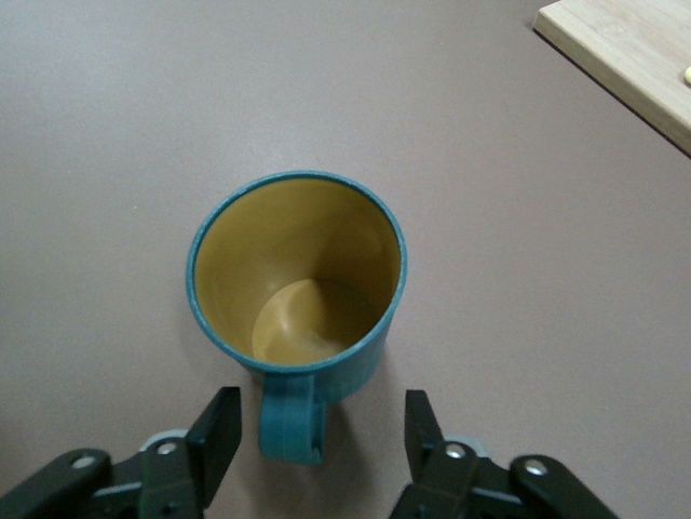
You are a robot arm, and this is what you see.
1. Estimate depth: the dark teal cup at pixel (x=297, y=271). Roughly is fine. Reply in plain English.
Looking through the camera, the dark teal cup at pixel (x=297, y=271) is about 24 centimeters away.
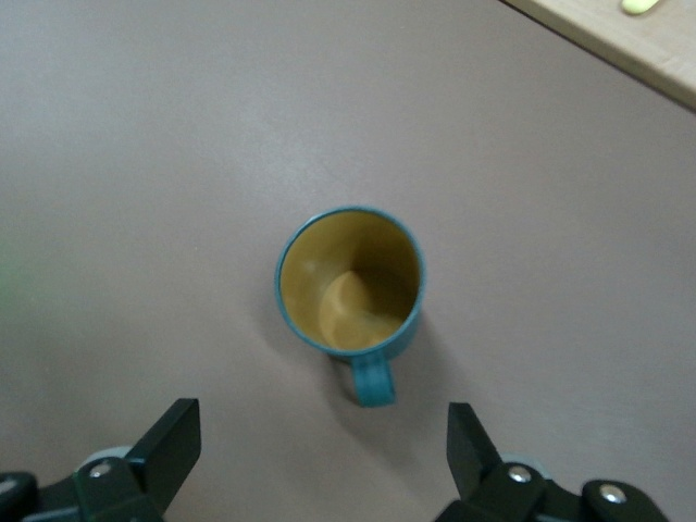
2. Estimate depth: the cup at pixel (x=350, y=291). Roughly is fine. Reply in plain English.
Looking through the camera, the cup at pixel (x=350, y=291) is about 32 centimeters away.
